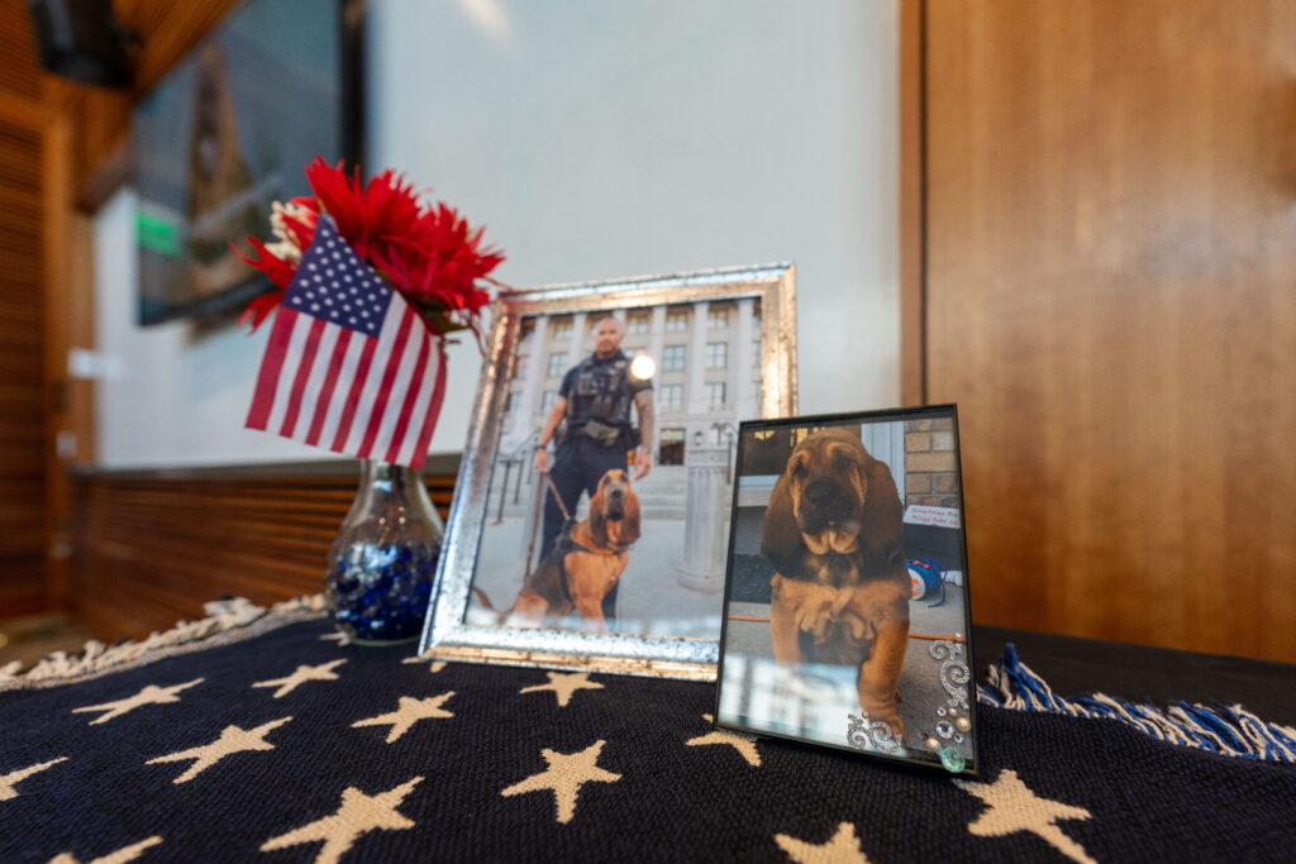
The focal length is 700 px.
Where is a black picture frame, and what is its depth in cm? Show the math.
Location: (846, 583)
Edge pixels: (838, 415), (863, 754)
Span in pixels = sqrt((863 - 838)^2 + (754 - 415)^2) = 340 px
Actual span: about 17.8 cm
Distance = focal length * actual span / span in pixels = 700 * 17.8 / 340 = 36.6 cm
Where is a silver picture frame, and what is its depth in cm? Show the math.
Location: (501, 477)
Edge pixels: (490, 659), (711, 271)
Span in pixels = sqrt((711 - 490)^2 + (659 - 271)^2) = 447 px
Actual span: about 32.3 cm
Distance = focal length * actual span / span in pixels = 700 * 32.3 / 447 = 50.6 cm
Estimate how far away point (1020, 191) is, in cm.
54.7
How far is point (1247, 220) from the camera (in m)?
0.468
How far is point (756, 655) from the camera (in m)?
0.378
